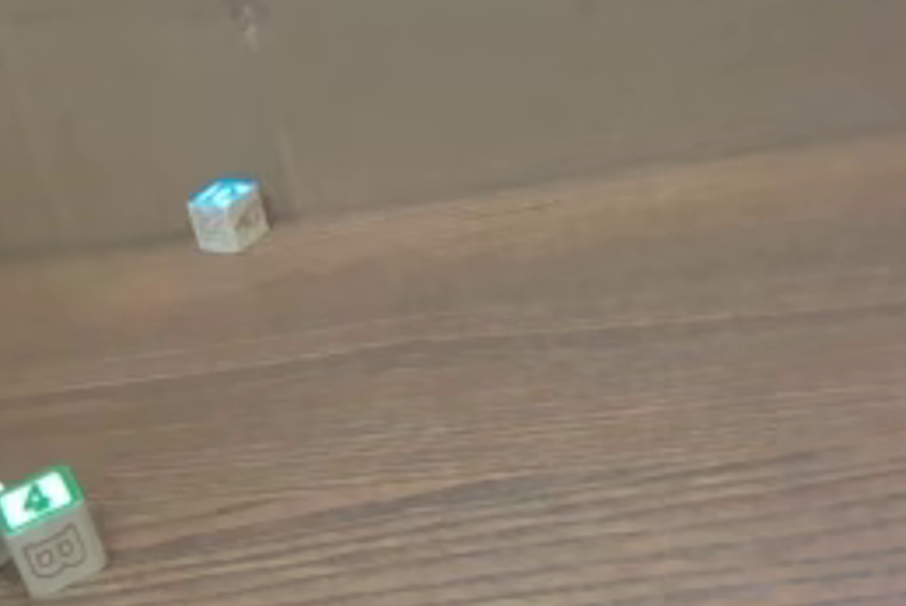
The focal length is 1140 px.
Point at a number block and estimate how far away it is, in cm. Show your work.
Pixel: (43, 516)
Edges: (29, 483), (72, 582)
Apparent size = sqrt((72 - 29)^2 + (582 - 483)^2) = 108 px
Actual size: about 3.9 cm
Depth = focal length * actual size / apparent size = 1140 * 3.9 / 108 = 41.2 cm
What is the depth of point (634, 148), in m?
0.601
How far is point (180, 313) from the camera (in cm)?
58.2
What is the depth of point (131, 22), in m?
0.621
